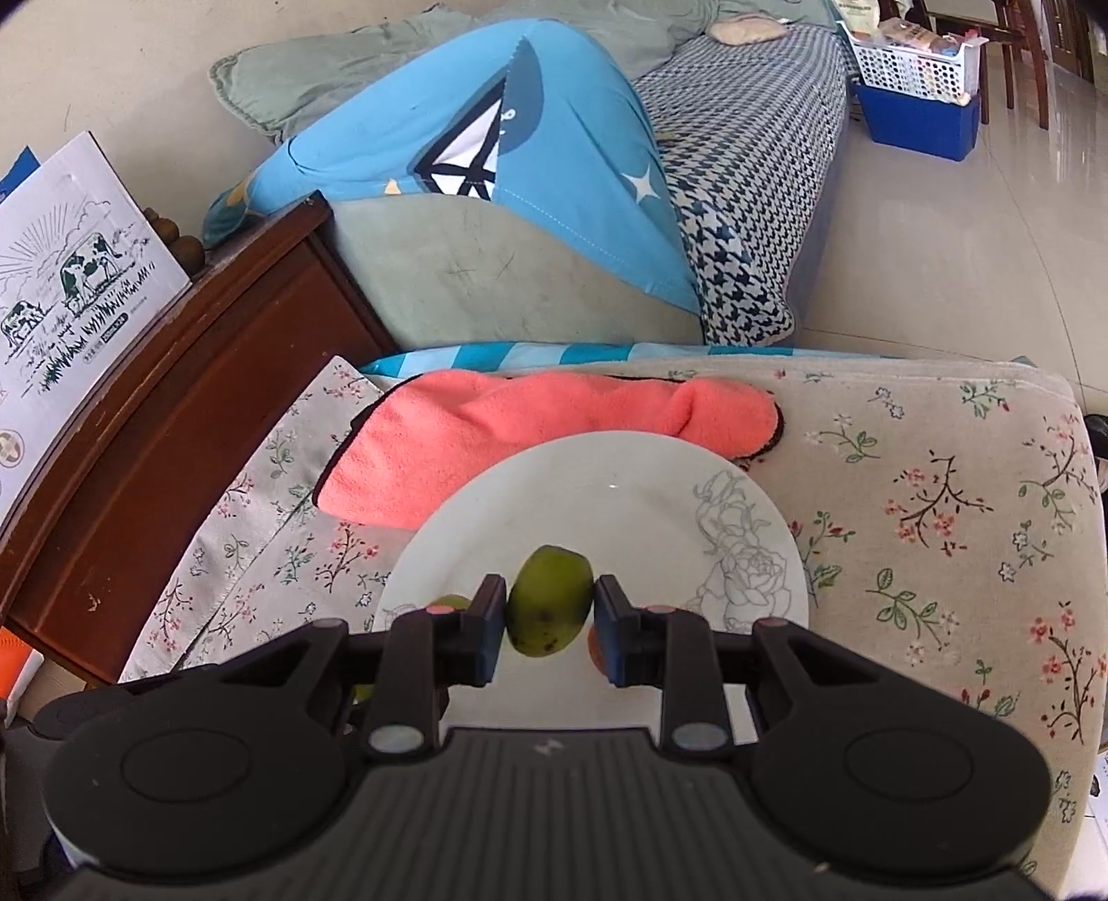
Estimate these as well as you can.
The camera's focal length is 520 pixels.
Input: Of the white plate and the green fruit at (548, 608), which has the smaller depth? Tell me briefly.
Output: The nearer one is the green fruit.
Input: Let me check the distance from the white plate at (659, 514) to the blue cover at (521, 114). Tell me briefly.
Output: roughly 24 centimetres
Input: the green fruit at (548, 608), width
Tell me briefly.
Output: Just about 2 centimetres.
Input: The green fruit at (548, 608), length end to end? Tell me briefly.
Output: Best guess, 3 centimetres.
